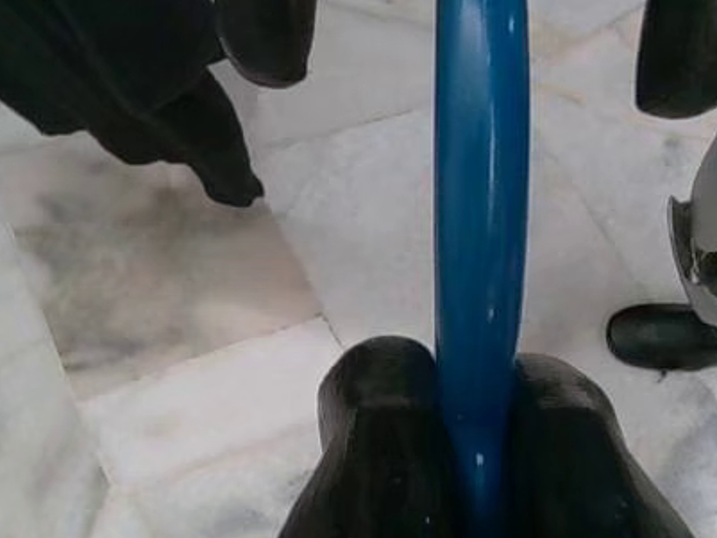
<question>What's the camera's distance to the spot at (363, 201)?</question>
<answer>Depth: 0.873 m.</answer>
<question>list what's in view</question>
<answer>A blue bar between two dark gripper fingers, a marble-look floor, a black object at upper left, and some black and grey parts along the top and right edges.</answer>
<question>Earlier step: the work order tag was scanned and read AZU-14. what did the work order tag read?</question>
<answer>The work order tag read AZU-14.</answer>
<question>Can you tell how far the spot at (47, 238) is from the camera?</question>
<answer>Somewhere near 0.948 m.</answer>
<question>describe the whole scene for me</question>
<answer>The camera looks down on a pale, marble-patterned tiled floor. Two dark rounded gripper fingers come in from the bottom with a glossy blue bar running up between them. There is a jagged black shape at the upper left, and black and grey parts show at the right edge.</answer>
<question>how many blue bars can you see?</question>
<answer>Just one</answer>
<question>Need to know the nearer one: the spot at (99, 411) or the spot at (446, 29).</question>
<answer>The spot at (446, 29), by the look of it.</answer>
<question>For this photo, is the spot at (648, 243) or the blue bar at (480, 202) closer to the camera?</question>
<answer>The blue bar at (480, 202) is nearer.</answer>
